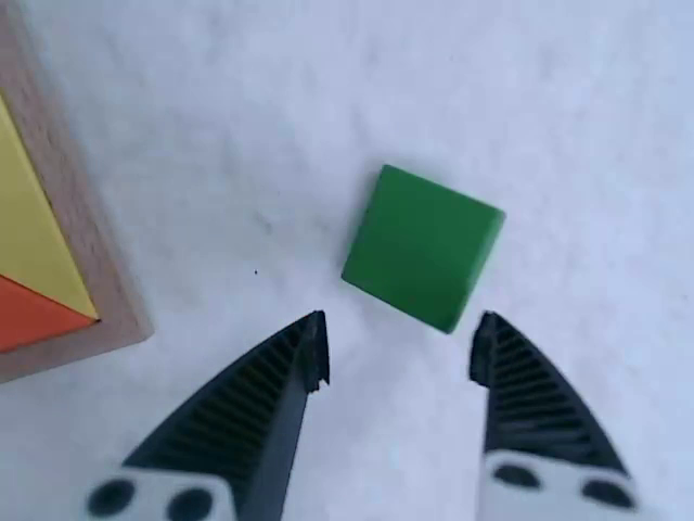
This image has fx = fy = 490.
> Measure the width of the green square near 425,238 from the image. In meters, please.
Approximately 0.036 meters.
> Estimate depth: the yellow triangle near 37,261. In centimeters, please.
It's about 14.4 centimeters away.
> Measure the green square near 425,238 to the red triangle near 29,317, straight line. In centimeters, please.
They're about 12.0 centimeters apart.
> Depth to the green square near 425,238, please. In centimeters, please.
It's roughly 13.6 centimeters from the lens.
